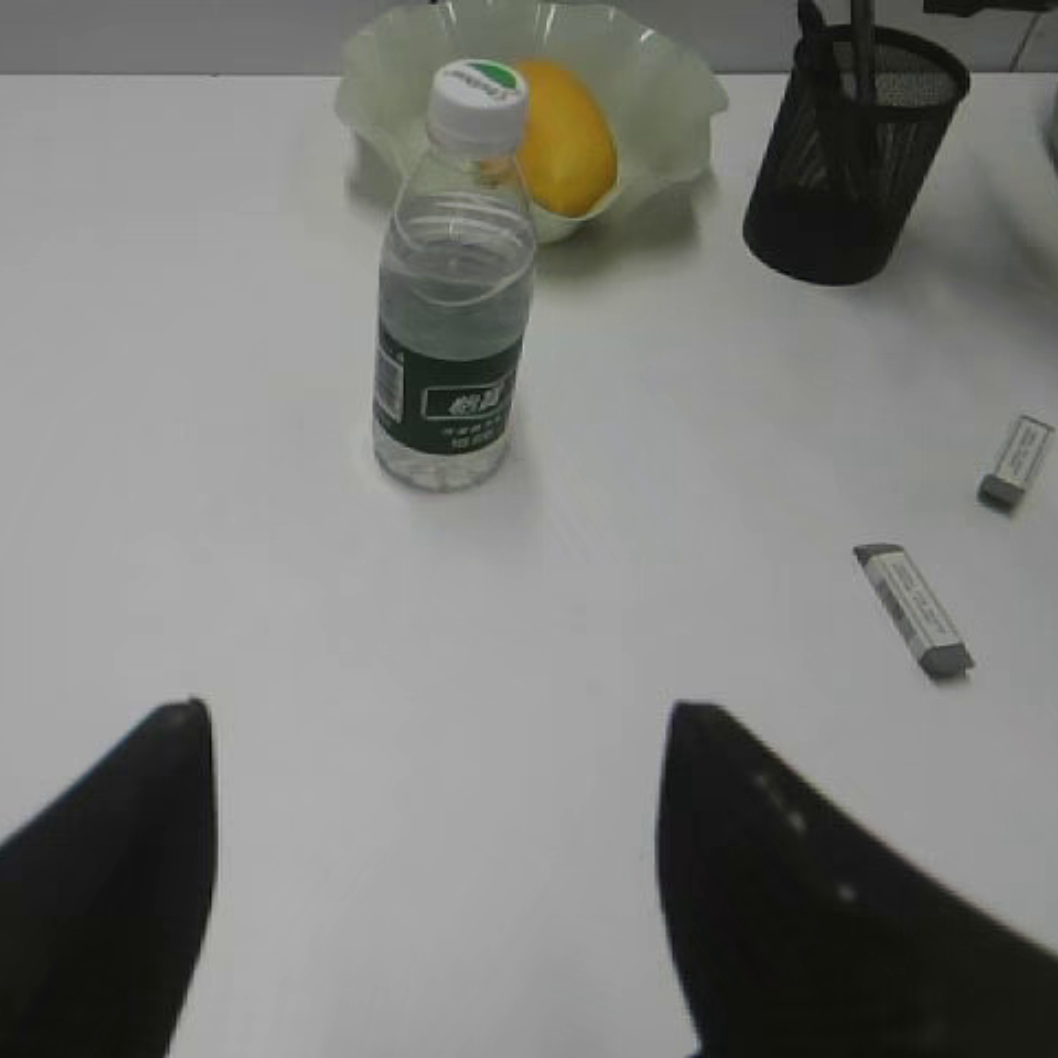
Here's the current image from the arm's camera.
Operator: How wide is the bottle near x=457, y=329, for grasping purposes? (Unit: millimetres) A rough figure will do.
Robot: 55
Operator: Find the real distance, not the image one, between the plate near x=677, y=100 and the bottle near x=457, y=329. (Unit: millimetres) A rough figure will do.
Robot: 291
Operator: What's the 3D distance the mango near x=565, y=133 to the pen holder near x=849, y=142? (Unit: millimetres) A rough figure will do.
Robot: 135
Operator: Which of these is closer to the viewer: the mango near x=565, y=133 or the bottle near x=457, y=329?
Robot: bottle
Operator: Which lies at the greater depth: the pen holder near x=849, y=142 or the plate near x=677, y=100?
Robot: plate
